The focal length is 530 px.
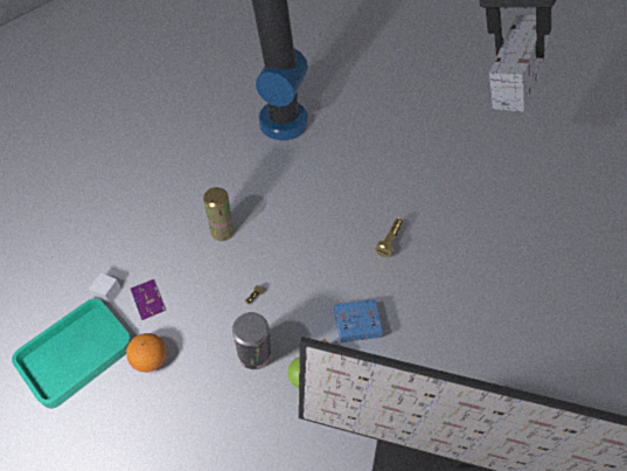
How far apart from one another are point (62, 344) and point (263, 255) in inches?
17.69

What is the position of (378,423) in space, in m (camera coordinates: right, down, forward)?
(0.098, 0.284, 0.796)

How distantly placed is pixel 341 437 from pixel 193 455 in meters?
0.266

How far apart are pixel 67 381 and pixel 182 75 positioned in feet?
3.046

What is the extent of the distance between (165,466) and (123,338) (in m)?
0.269

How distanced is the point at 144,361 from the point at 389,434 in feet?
1.505

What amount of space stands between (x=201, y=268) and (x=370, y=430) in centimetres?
51.8

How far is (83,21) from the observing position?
1676 mm

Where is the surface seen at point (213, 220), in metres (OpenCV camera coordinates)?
(-0.216, -0.033, 1.126)

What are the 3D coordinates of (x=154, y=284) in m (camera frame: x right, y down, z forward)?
(-0.342, 0.106, 1.120)

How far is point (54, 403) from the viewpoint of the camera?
948 millimetres

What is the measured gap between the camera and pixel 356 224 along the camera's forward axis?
4.035 ft

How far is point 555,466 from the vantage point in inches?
29.72

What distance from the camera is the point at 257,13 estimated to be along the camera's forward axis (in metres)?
1.135

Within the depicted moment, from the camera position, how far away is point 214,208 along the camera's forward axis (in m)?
1.090

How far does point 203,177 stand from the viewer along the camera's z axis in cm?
130.3

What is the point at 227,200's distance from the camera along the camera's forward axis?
109.6 centimetres

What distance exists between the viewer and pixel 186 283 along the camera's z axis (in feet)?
3.692

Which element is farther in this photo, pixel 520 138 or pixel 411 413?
pixel 520 138
